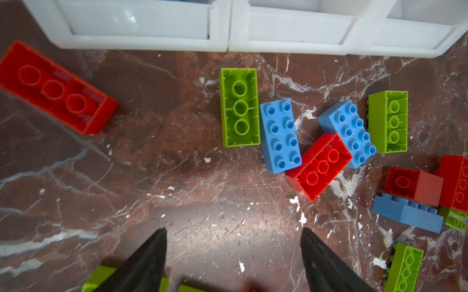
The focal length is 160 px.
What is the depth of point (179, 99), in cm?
15.6
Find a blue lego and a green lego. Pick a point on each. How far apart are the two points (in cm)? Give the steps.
Blue lego: at (278, 136), depth ≈ 15.9 cm
Green lego: at (238, 80), depth ≈ 14.5 cm
Gap across the image ≈ 6.0 cm
Depth gap = 15.9 - 14.5 = 1.4 cm
Distance = √(gap across the image² + depth gap²) = √(6.0² + 1.4²) = 6.2 cm
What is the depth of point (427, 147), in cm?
22.5
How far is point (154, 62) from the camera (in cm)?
15.0
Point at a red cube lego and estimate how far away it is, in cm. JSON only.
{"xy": [327, 157], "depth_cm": 17.0}
